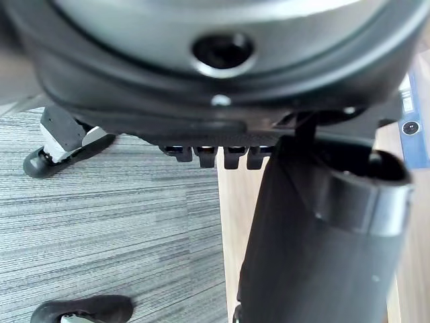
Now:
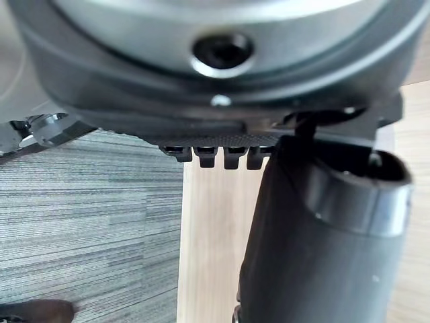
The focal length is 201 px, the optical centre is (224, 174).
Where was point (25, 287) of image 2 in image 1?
[88, 284]
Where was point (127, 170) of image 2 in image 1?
[166, 169]
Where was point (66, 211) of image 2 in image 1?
[118, 210]
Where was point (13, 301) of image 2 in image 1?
[79, 298]
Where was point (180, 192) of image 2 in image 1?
[216, 187]
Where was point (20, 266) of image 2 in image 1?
[82, 264]
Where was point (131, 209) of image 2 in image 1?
[173, 206]
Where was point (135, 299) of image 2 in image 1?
[186, 293]
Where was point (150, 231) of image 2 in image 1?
[193, 226]
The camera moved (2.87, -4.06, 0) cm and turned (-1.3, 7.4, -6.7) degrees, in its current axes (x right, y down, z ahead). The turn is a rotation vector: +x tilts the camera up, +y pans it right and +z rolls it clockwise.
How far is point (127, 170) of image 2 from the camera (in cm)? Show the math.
Match in image 1: (166, 169)
Lens distortion: small
Corrected for the turn = (166, 169) rotated by (1.3, -7.4, 6.7) degrees = (138, 155)
Parallax in y = 155 − 170 = -15 px
Pixels from centre = 155 − 174 = -19 px
Depth = (focal length × move down − pixels from centre × move ahead) ÷ parallax = (201 × (-4.06) − (-19) × 0) ÷ (-15) = (-816.06 − 0) ÷ (-15) = -816.06 ÷ (-15) = 54.4 cm
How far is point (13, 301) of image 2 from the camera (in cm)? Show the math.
Match in image 1: (79, 298)
Lens distortion: too large to triangulate
Depth ≈ 40.9 cm
